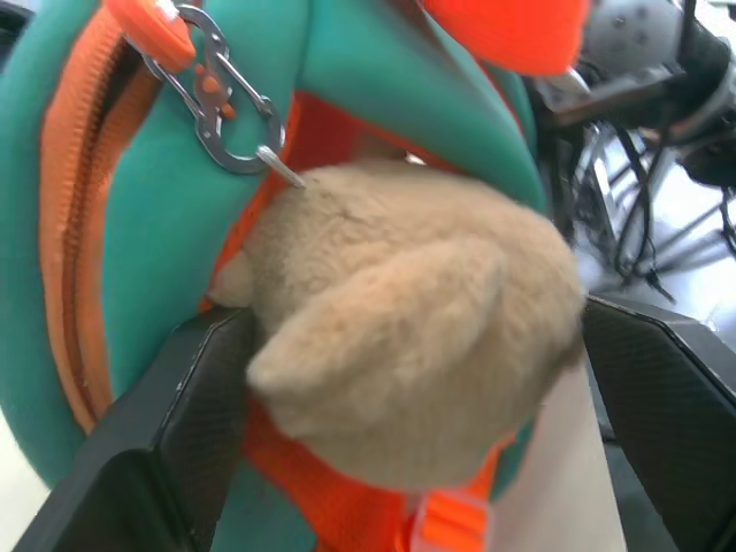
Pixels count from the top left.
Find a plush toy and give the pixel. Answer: (401, 334)
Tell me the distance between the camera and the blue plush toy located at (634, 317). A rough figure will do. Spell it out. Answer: blue plush toy not found
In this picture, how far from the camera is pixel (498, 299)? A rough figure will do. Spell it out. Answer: eight centimetres
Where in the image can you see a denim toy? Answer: denim toy not visible
